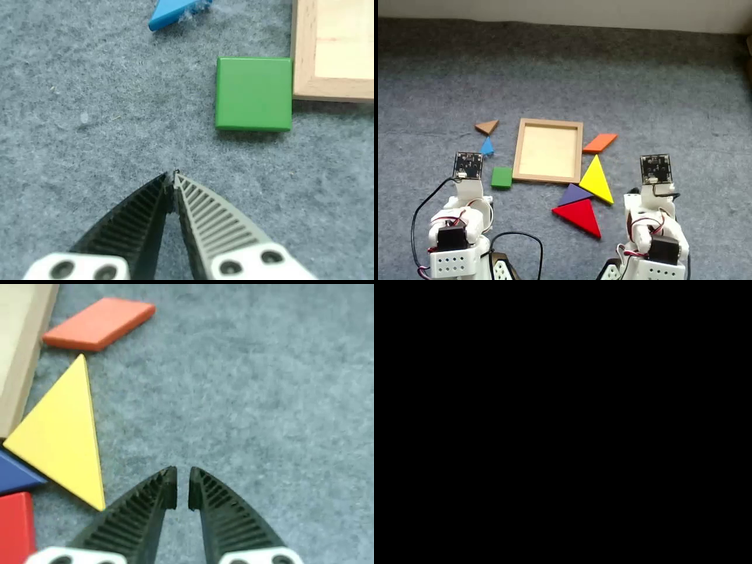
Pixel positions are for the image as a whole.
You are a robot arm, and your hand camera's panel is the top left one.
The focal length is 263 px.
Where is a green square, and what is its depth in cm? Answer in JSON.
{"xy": [254, 93], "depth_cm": 12.4}
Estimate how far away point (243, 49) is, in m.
0.136
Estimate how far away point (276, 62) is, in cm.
12.5
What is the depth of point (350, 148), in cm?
12.9
